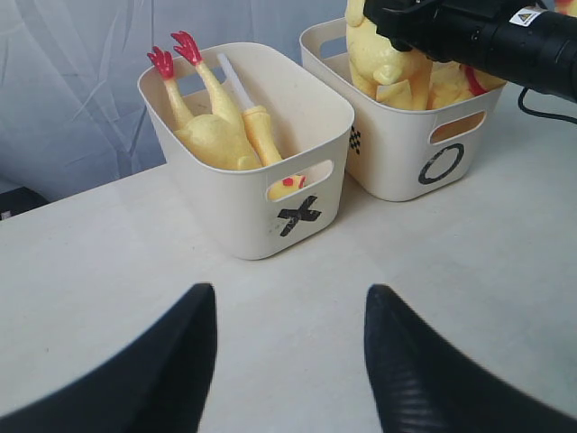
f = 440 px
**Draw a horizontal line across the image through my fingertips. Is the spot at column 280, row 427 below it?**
Yes.

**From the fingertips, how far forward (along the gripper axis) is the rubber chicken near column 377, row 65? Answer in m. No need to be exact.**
0.38 m or so.

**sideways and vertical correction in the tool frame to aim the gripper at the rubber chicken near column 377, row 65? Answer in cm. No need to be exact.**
The gripper should go 9 cm to the right and 4 cm up.

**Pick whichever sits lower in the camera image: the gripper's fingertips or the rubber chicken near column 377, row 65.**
The gripper's fingertips are lower in the camera image.

